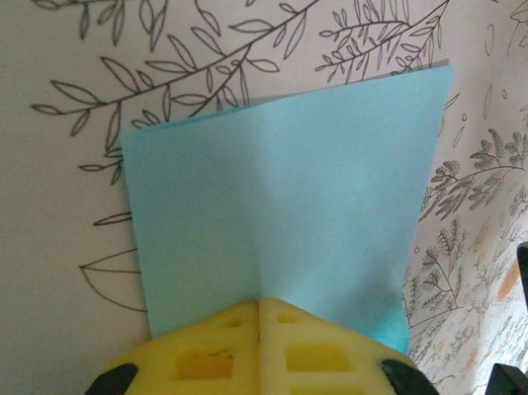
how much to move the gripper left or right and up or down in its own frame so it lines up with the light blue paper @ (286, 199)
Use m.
right 0.006 metres, up 0.030 metres

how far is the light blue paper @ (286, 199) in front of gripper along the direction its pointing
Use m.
0.005 metres

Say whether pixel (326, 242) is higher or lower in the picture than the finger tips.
higher

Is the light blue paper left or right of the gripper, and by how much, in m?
right 0.006 metres

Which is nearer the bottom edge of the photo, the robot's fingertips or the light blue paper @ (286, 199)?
the robot's fingertips

